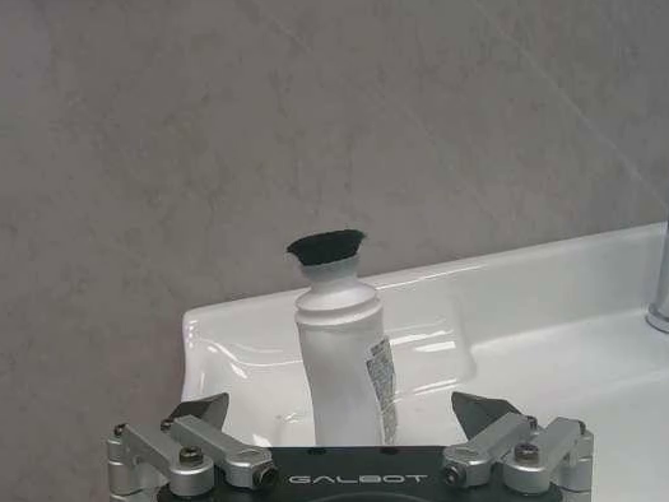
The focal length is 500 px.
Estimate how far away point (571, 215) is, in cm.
43.5
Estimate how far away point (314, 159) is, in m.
0.389
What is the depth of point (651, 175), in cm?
43.6
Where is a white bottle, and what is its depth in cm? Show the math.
Location: (343, 339)
Edge pixels: (301, 347), (384, 333)
Apparent span = √((384 − 301)² + (347 − 333)²) = 84 px
Physical span ≈ 3.6 cm
Distance from the camera = focal length × physical span / apparent span = 500 × 3.6 / 84 = 21.4 cm
